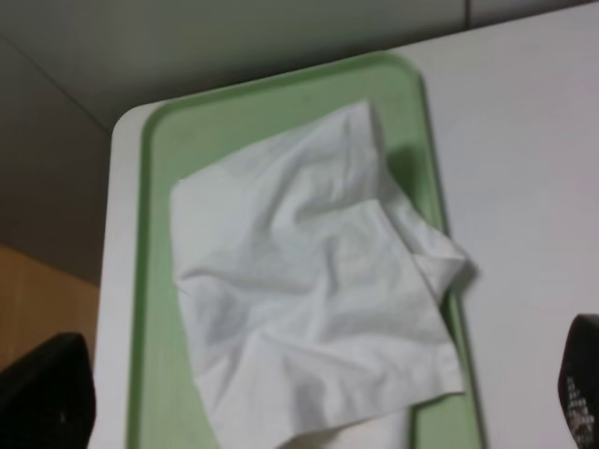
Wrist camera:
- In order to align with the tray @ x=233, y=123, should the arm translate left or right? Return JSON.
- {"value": "left"}
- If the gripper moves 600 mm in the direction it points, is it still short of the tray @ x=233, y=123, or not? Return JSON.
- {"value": false}
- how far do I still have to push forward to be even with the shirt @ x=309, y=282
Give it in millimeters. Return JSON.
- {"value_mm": 255}
